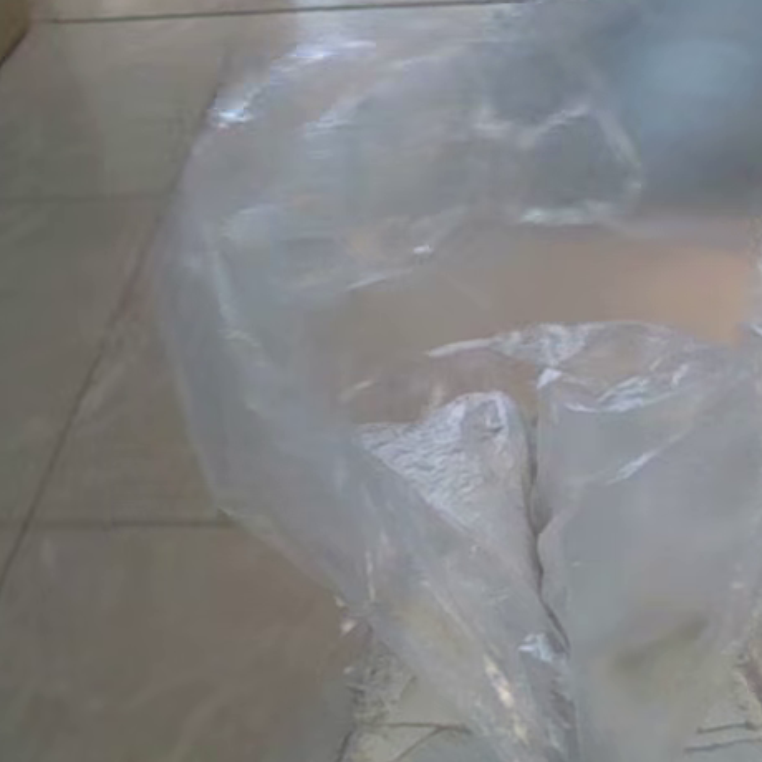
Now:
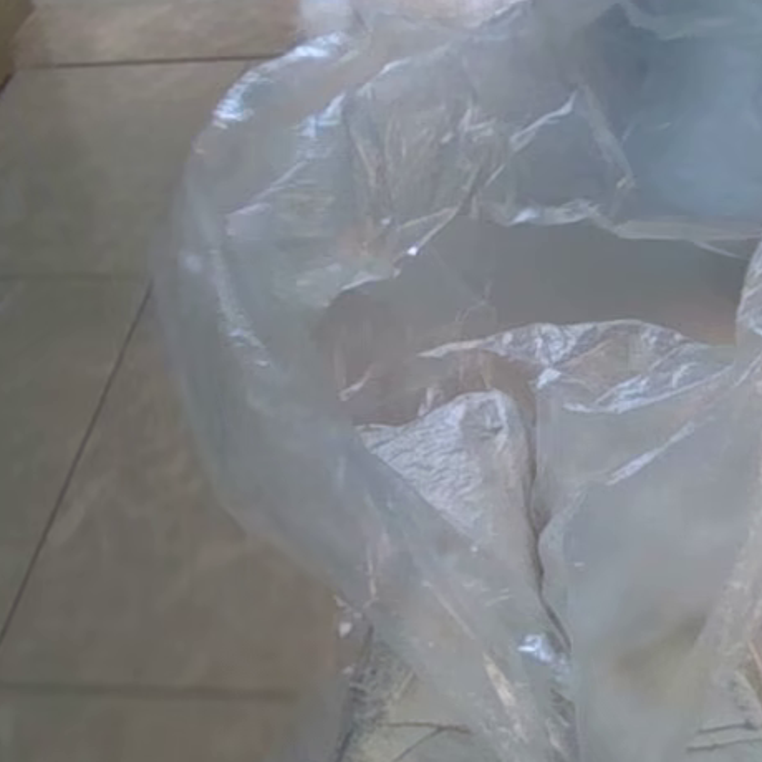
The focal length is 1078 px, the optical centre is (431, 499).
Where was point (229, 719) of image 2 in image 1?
[244, 542]
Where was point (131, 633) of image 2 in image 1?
[157, 479]
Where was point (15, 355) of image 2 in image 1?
[42, 263]
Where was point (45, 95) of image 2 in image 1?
[58, 47]
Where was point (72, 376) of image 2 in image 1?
[94, 279]
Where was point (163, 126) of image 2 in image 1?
[169, 72]
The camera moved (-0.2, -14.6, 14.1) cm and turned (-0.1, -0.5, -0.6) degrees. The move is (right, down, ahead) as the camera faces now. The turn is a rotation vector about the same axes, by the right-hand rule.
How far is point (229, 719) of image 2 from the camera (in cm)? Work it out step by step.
Match in image 1: (244, 542)
Lens distortion: small
Corrected for the turn = (244, 542) rotated by (0.1, 0.5, 0.6) degrees = (253, 538)
Disparity in y = 538 − 719 = -181 px
Pixels from centre = 538 − 499 = 39 px
Depth = (focal length × move down − pixels from centre × move ahead) ÷ disparity = (1078 × (-14.6) − 39 × 14.1) ÷ (-181) = (-15738.8 − 549.9) ÷ (-181) = -16288.7 ÷ (-181) = 90.0 cm
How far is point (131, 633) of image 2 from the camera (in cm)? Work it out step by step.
Match in image 1: (157, 479)
Lens distortion: small
Corrected for the turn = (157, 479) rotated by (0.1, 0.5, 0.6) degrees = (167, 474)
Disparity in y = 474 − 633 = -159 px
Pixels from centre = 474 − 499 = -25 px
Depth = (focal length × move down − pixels from centre × move ahead) ÷ disparity = (1078 × (-14.6) − (-25) × 14.1) ÷ (-159) = (-15738.8 − (-352.5)) ÷ (-159) = -15386.3 ÷ (-159) = 96.8 cm
